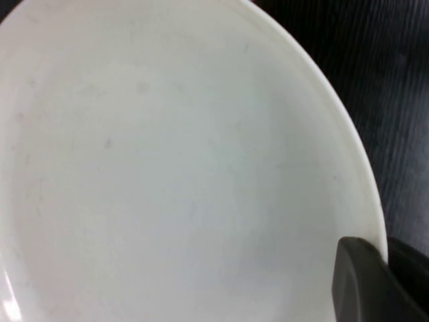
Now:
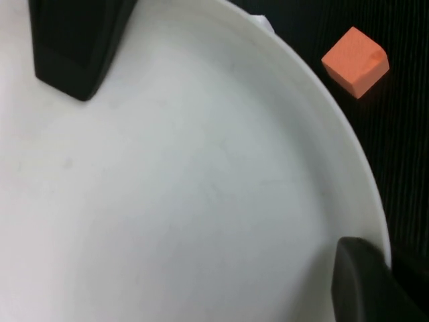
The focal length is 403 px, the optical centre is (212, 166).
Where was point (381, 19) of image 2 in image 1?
out of view
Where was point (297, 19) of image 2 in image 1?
out of view
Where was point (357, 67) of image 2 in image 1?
out of view
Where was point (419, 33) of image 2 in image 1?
out of view
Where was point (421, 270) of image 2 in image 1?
on the gripper
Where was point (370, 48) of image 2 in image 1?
out of view
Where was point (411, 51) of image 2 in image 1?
out of view
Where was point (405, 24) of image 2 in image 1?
out of view
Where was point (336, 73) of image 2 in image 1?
out of view
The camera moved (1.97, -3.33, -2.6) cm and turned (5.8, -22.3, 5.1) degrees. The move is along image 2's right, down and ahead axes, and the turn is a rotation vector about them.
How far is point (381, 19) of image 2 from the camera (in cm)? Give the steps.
In image 1: out of view, so can't triangulate
Estimated depth ~ 37.2 cm
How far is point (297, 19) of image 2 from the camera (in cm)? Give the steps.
In image 1: out of view, so can't triangulate
Estimated depth ~ 42.1 cm
